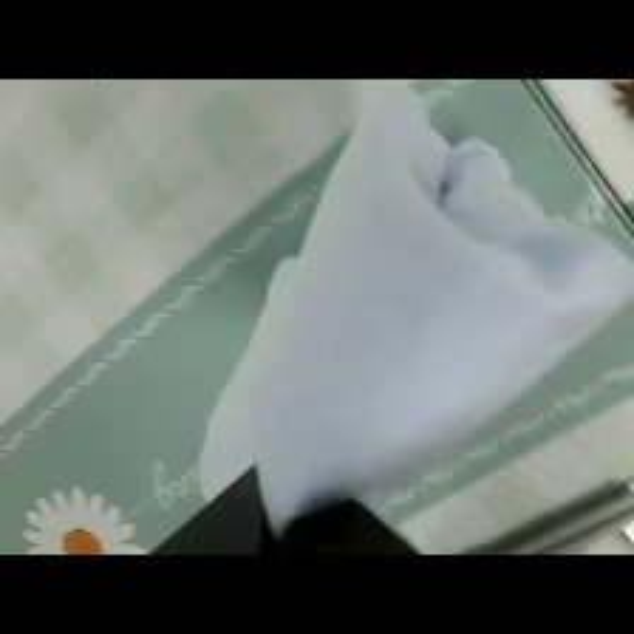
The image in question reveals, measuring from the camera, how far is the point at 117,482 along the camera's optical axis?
1.941 ft

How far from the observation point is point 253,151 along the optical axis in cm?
48.6

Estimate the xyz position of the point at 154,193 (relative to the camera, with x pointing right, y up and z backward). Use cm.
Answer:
(-9.7, 12.7, -51.9)

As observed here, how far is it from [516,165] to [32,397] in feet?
1.458

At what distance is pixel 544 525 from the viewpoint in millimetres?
500

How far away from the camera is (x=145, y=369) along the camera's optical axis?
55.7cm

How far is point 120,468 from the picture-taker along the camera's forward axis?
0.587 metres

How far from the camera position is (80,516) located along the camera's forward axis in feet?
2.002

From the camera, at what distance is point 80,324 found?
1.845 ft

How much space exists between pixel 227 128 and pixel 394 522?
33.5 centimetres

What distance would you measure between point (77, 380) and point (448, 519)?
0.337 meters

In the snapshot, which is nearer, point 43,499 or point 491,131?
point 491,131

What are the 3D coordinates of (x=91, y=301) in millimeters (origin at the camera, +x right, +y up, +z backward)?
(-157, 43, -554)

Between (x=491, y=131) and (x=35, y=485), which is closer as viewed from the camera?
(x=491, y=131)

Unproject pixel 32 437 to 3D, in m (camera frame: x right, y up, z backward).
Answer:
(-0.224, -0.079, -0.600)

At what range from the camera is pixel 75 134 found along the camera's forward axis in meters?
0.516

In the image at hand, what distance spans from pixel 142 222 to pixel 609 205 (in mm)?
342

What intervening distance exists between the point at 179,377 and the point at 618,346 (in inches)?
13.18

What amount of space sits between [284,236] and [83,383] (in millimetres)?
228

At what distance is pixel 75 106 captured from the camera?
50.9cm
